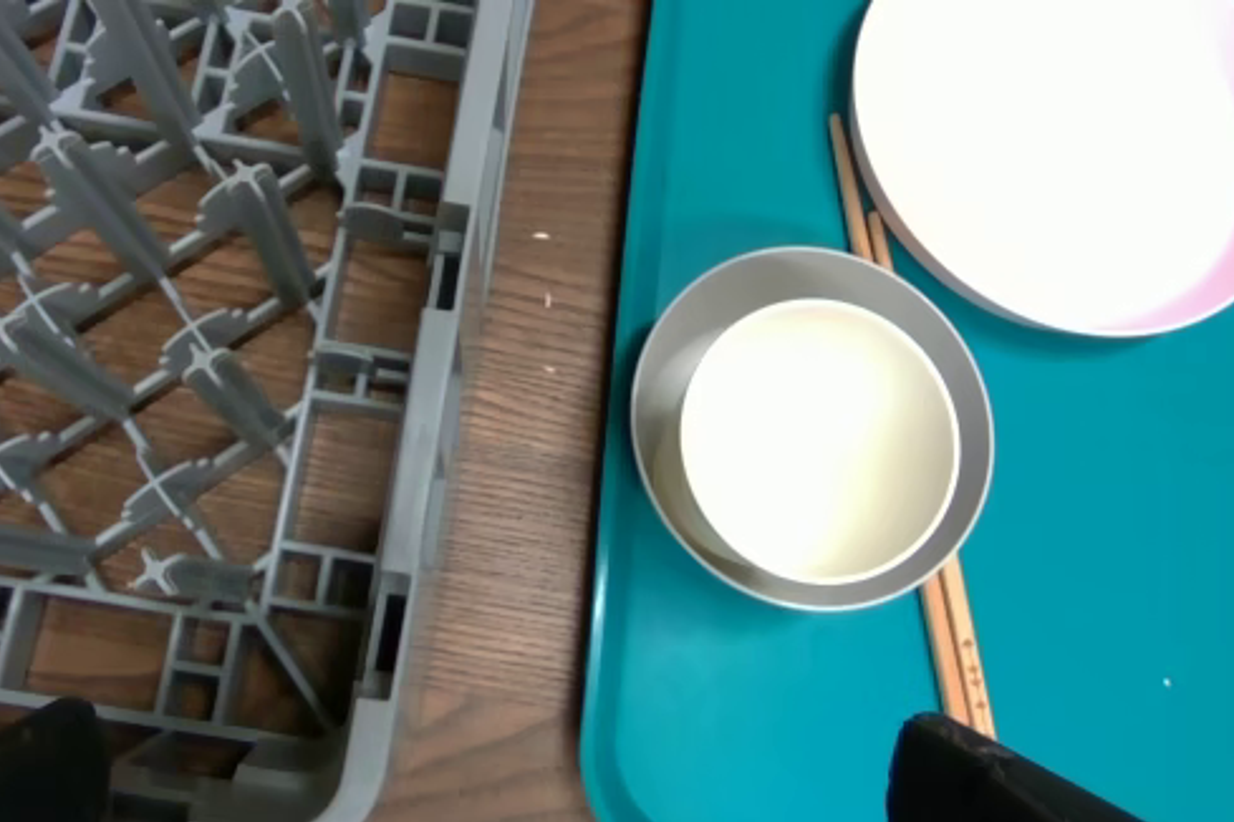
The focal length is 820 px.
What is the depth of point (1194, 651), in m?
0.309
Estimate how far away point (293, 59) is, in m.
0.241
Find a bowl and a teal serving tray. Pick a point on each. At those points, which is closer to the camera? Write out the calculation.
Bowl: pixel (793, 311), depth ≈ 22.3 cm
Teal serving tray: pixel (1136, 550), depth ≈ 31.4 cm
Compare the depths: 22.3 < 31.4
Closer: bowl
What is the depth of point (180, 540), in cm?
28.4
